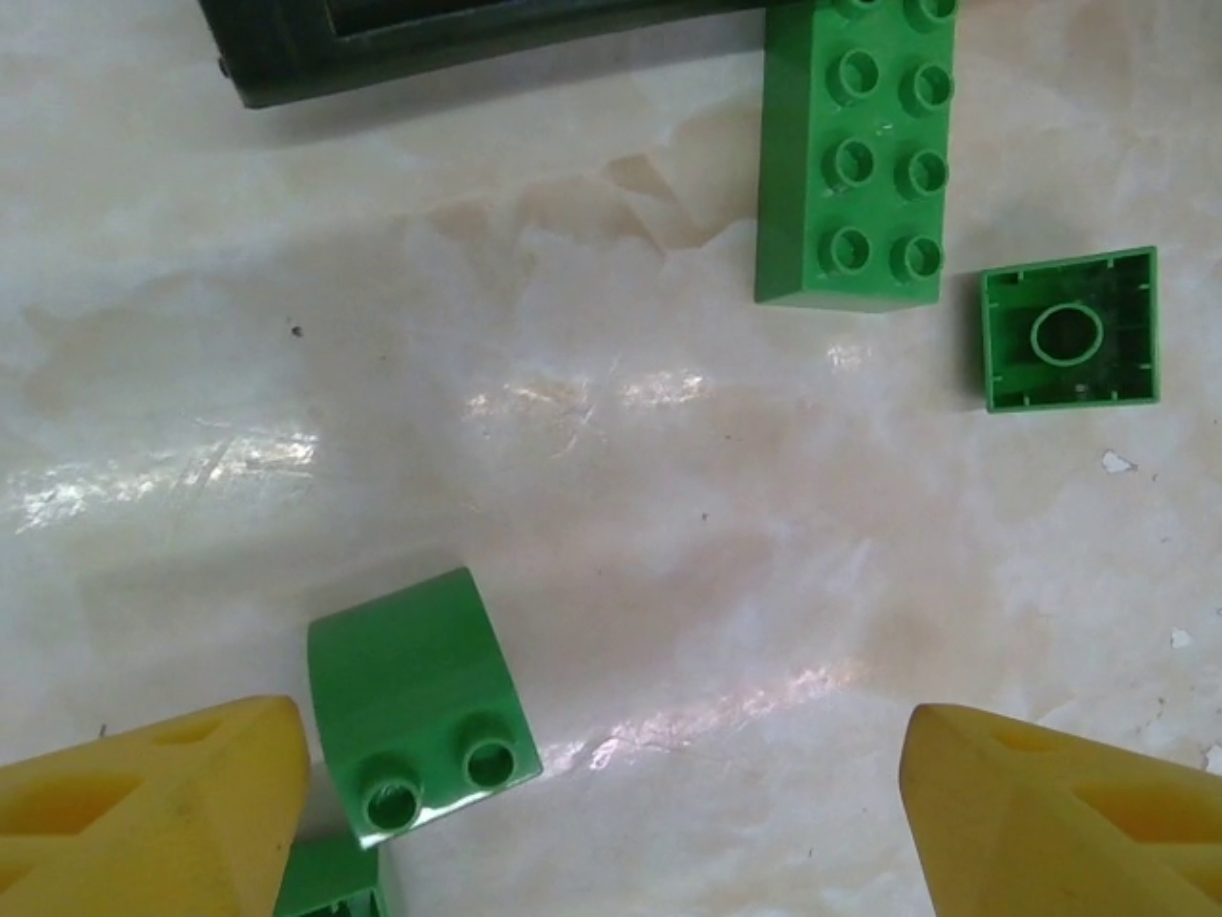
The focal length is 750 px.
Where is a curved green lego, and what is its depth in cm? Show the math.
Pixel: (417, 698)
Opposite edges: (322, 741), (508, 672)
Apparent size = √((508 - 322)² + (741 - 672)²) = 198 px
Physical size ≈ 3.0 cm
Distance = focal length · physical size / apparent size = 750 · 3.0 / 198 = 11.4 cm
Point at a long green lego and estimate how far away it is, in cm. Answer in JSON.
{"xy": [858, 144], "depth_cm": 13.8}
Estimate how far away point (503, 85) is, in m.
0.142
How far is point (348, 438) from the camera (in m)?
0.140
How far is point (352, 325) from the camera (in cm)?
13.9
